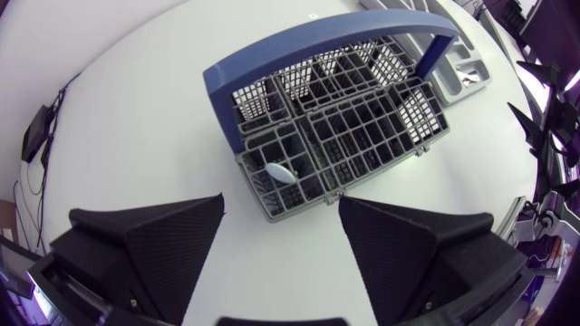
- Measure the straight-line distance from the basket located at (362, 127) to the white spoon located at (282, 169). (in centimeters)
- 8.4 centimeters.
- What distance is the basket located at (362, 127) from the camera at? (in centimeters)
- 17.1 centimeters.
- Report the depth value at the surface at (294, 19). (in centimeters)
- 37.7 centimeters.
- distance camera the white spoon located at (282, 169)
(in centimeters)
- 14.1 centimeters.
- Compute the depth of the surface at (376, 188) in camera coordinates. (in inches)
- 10.8 inches.
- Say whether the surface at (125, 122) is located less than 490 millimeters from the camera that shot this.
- Yep.
